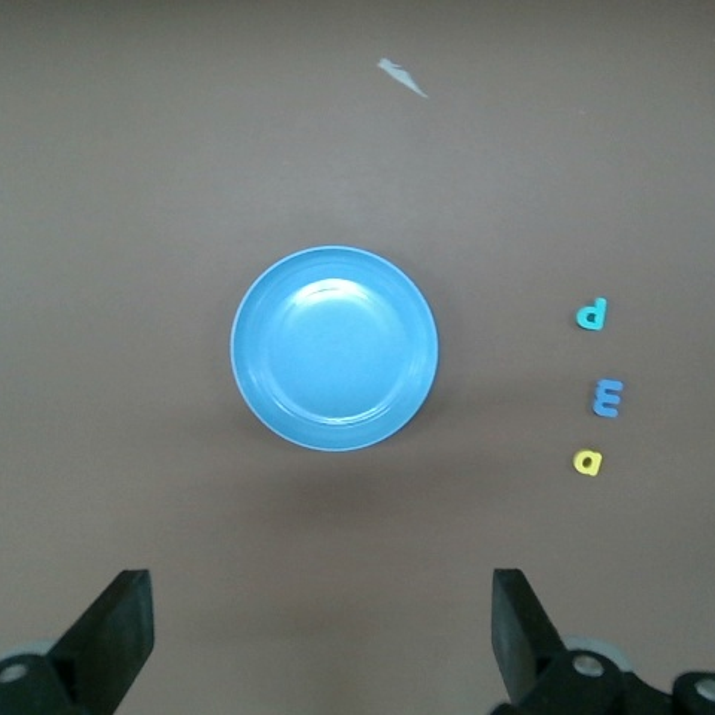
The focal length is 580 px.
Q: Distance, please: fingertips to the blue plate @ 334,341. [centimeters]
A: 41.5 cm
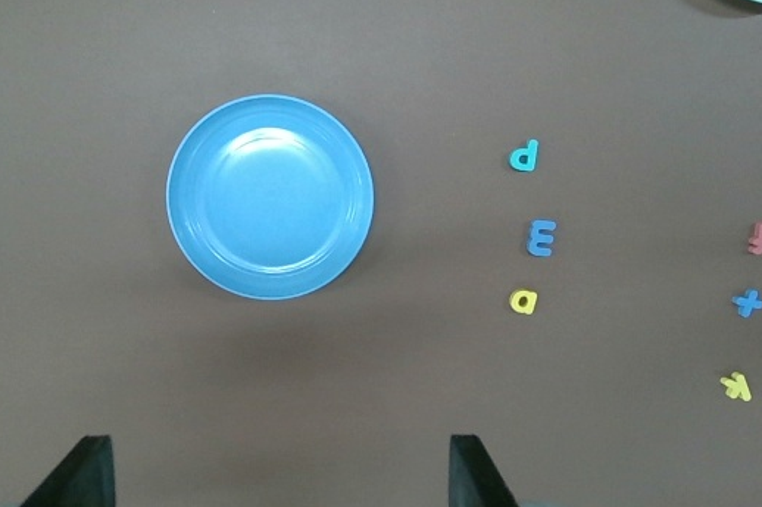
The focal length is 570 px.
Q: Distance, please: fingertips to the blue plate @ 271,185. [centimeters]
A: 41.4 cm
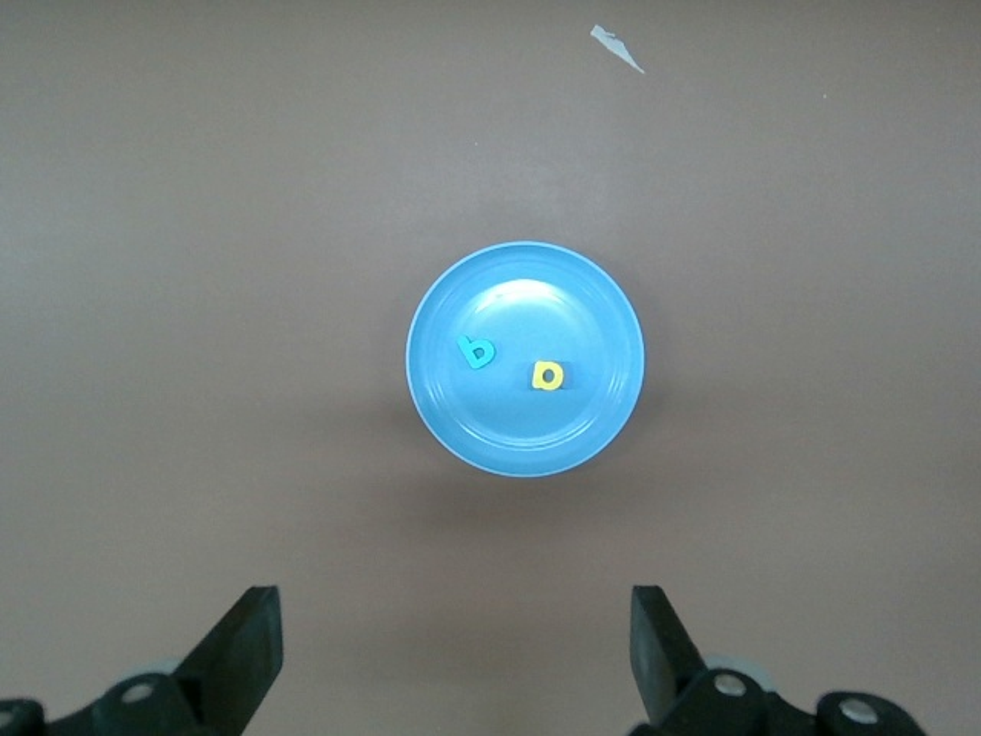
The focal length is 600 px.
Q: Distance, please: fingertips to the blue plate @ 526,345. [centimeters]
A: 35.9 cm
